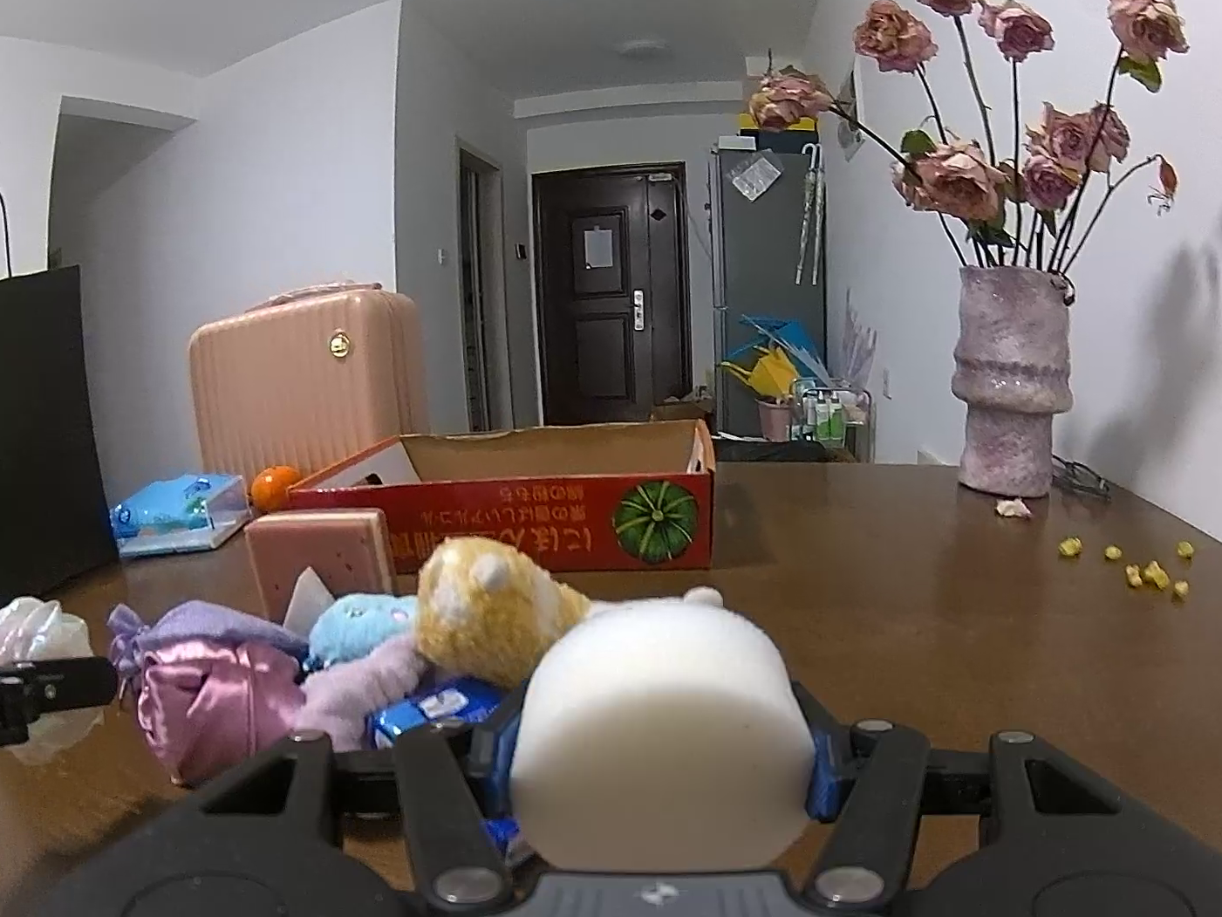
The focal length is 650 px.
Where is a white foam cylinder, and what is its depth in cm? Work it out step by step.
Location: (662, 749)
Edges: (518, 735), (809, 735)
Size in the image = 809 - 518 = 291 px
Physical size: about 4.6 cm
Depth = focal length * physical size / size in the image = 650 * 4.6 / 291 = 10.3 cm
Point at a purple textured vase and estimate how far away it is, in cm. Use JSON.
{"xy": [1011, 351], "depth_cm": 55.1}
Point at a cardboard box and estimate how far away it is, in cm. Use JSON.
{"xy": [595, 496], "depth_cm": 43.1}
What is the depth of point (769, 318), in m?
2.96
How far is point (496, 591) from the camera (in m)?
0.23
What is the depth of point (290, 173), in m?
2.41
